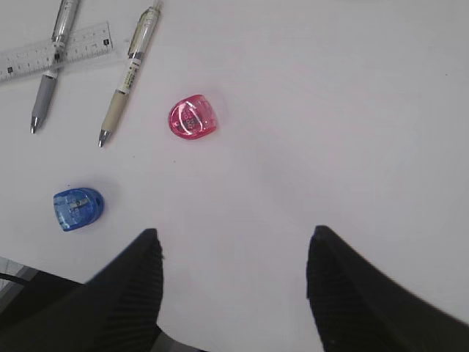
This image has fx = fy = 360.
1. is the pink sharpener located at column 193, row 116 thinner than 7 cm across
Yes.
